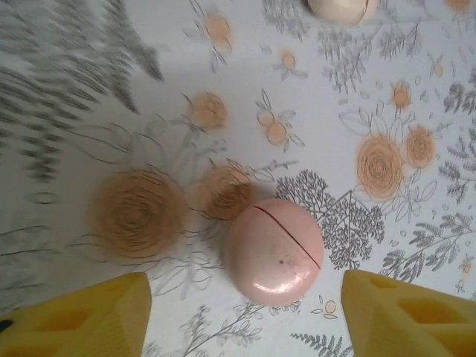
**Question:** Width of the pink case please.
**Answer:** 1.8 in

**Question:** Say which is more distant from the camera: the pink case or the floral table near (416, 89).
**Answer:** the floral table

